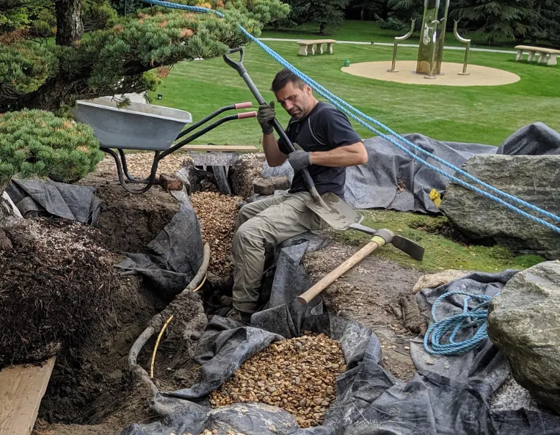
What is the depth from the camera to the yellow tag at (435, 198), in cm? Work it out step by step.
Edge pixels: (430, 190), (440, 204)
Real span across the line of sight ≈ 15.7 cm
Span in the image = sqrt((440 - 430)^2 + (204 - 190)^2) = 17 px
Focal length ≈ 600 px
Depth = focal length * real span / span in the image = 600 * 15.7 / 17 = 554.1 cm
